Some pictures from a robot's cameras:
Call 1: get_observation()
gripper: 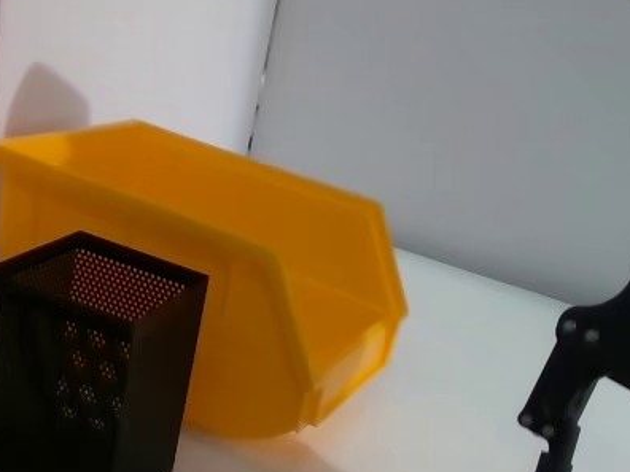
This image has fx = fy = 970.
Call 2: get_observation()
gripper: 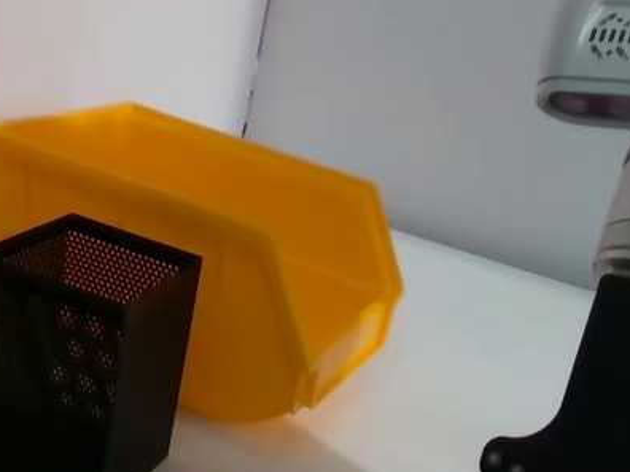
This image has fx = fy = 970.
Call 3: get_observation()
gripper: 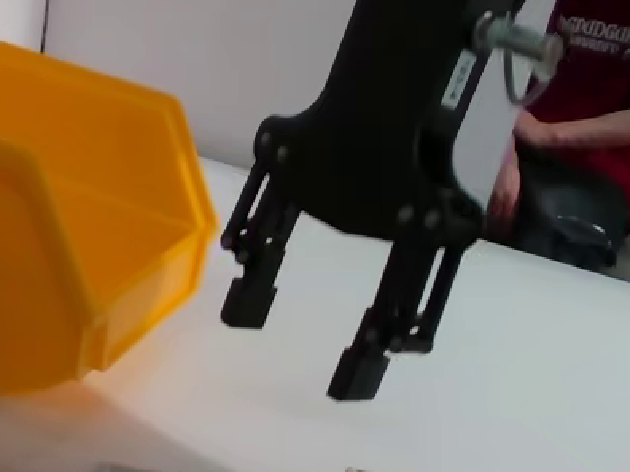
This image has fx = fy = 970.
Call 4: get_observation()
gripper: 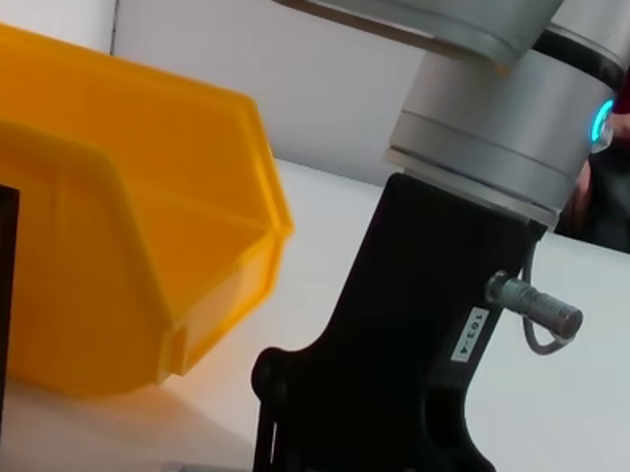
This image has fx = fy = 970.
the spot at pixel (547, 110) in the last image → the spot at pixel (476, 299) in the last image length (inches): 2.2
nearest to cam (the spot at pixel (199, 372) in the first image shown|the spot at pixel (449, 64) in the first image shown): spot at pixel (199, 372) in the first image shown
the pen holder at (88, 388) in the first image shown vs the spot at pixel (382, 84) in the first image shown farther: spot at pixel (382, 84) in the first image shown
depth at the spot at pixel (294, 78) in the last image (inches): 31.8
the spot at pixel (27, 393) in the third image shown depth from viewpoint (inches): 16.9
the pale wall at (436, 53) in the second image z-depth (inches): 34.4
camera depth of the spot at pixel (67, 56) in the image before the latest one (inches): 32.9
